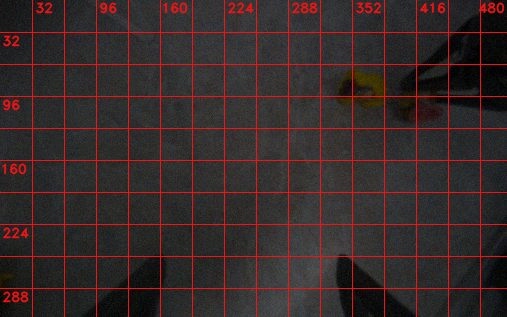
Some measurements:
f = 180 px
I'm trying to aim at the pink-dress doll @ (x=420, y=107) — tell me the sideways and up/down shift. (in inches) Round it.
Centering the claw on the pink-dress doll @ (x=420, y=107) means moving it 9 in to the right and 2 in up.
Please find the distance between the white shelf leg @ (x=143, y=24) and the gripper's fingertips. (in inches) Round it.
The distance separating the white shelf leg @ (x=143, y=24) from the fingertips is 11 in.
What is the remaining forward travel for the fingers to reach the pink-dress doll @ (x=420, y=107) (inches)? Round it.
In the gripper's forward direction, the gap from the tips to the pink-dress doll @ (x=420, y=107) measures 7 in.
